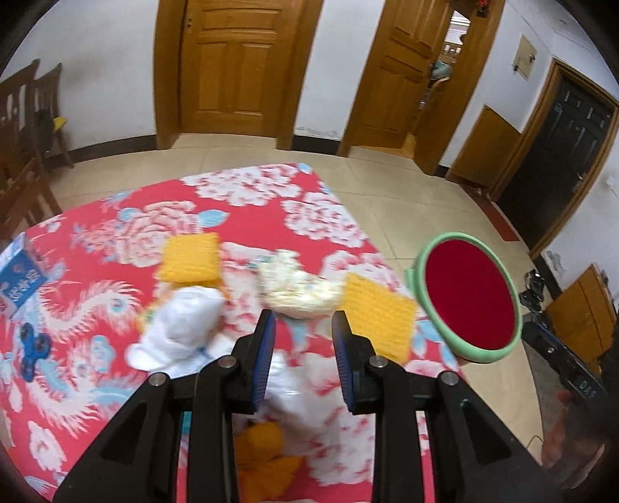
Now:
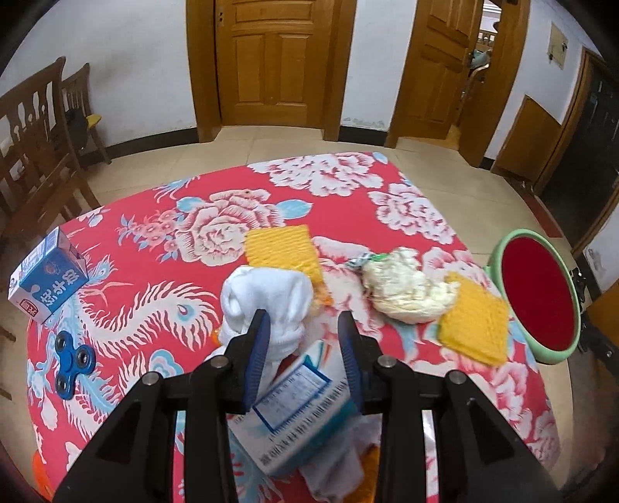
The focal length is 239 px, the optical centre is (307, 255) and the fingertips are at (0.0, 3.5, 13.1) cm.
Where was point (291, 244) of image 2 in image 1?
[197, 250]
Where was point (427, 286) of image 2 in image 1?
[306, 284]
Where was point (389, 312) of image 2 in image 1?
[272, 306]
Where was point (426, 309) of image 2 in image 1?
[304, 304]
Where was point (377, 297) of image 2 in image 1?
[262, 294]
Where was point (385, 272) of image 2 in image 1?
[271, 272]
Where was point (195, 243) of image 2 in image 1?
[129, 248]
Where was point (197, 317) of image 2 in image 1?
[127, 309]
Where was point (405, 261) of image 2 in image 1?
[285, 261]
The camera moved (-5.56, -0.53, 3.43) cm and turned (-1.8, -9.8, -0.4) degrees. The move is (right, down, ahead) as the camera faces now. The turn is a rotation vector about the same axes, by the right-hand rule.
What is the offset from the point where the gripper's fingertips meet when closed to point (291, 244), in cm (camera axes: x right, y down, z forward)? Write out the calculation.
Same point in image 1: (197, 250)
Lens distortion: too large to triangulate
Depth ≈ 19.4 cm
Right of the camera = (x - centre x) · depth / focal length = (291 - 307) · 19.4 / 239 = -1.3 cm
Down from the camera = (y - centre y) · depth / focal length = (244 - 255) · 19.4 / 239 = -0.9 cm
From the fingertips = (right, down, depth) - fingertips = (-1.3, -0.9, 19.4) - (0.0, 3.5, 13.1) = (-1.3, -4.4, 6.3) cm
Between the fingers? no
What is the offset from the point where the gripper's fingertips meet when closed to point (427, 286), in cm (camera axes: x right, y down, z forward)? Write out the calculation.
Same point in image 1: (306, 284)
Lens distortion: too large to triangulate
Depth ≈ 16.1 cm
Right of the camera ≈ 9.0 cm
Down from the camera ≈ 2.3 cm
From the fingertips = (right, down, depth) - fingertips = (9.0, 2.3, 16.1) - (0.0, 3.5, 13.1) = (9.0, -1.2, 3.0) cm
Between the fingers? no
